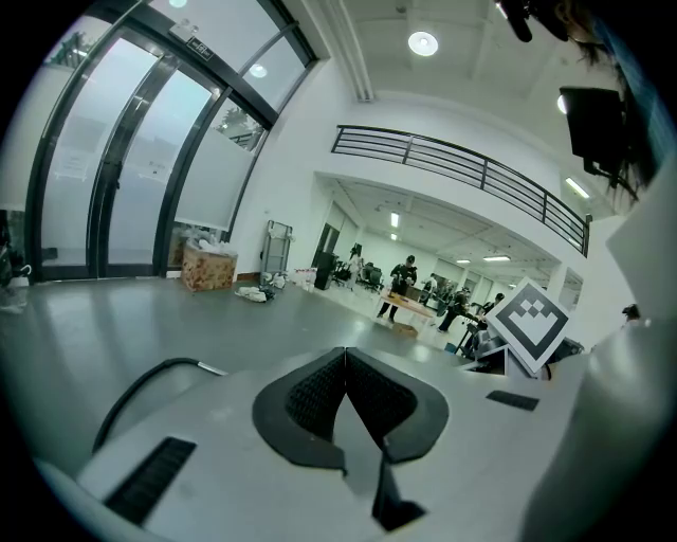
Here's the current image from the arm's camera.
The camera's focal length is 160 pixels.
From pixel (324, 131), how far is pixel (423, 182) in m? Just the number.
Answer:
2.15
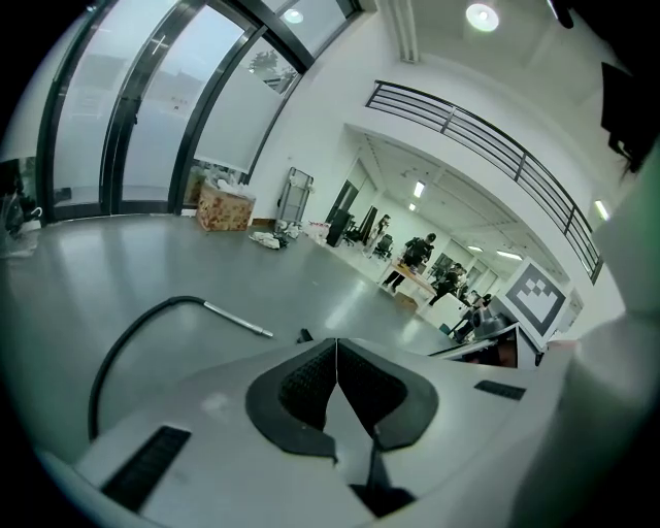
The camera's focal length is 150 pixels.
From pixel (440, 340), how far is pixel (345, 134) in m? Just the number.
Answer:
4.11
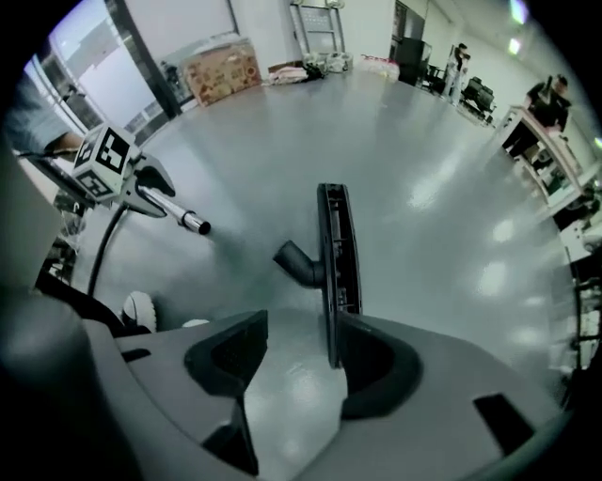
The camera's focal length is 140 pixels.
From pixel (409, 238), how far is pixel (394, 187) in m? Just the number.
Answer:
0.37
